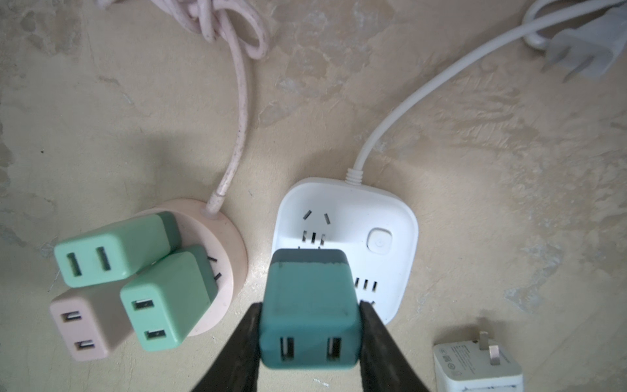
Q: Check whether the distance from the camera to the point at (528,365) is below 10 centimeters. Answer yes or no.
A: No
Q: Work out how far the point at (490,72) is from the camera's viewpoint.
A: 15.2 centimeters
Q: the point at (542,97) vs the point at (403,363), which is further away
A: The point at (542,97)
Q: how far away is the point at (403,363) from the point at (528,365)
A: 22.9 centimeters
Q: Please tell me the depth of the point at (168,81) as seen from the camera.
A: 16.9 centimeters
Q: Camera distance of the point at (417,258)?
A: 18.1 centimeters
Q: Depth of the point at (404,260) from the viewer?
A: 15.0 centimeters
